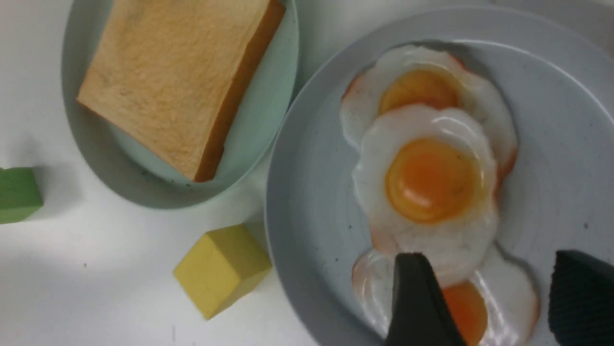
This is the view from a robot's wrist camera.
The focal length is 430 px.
1. Compare the eggs at pixel 431,178 with the green block at pixel 17,194: which one is closer to the camera?
the eggs
2. Compare the point at 157,66 with the point at 530,200: which one is closer to the camera?
the point at 530,200
3. Compare the point at 533,204 with the point at 27,272: which one is closer to the camera?
the point at 533,204
4. Compare the point at 523,154 with the point at 206,149: which one is closer to the camera?
the point at 523,154
5. Tell me the distance from the viewpoint to the point at 222,300.
~23.8 centimetres
